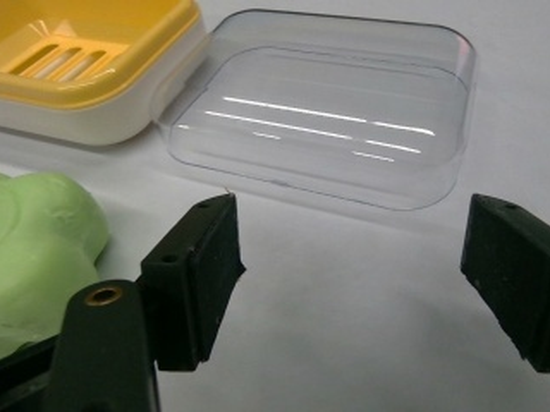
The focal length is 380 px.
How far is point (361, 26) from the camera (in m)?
0.223
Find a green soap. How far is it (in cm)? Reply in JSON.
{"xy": [31, 234], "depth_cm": 10.4}
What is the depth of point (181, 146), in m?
0.170
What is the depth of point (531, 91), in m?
0.177
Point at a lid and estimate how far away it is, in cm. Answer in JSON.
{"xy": [320, 107], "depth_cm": 17.9}
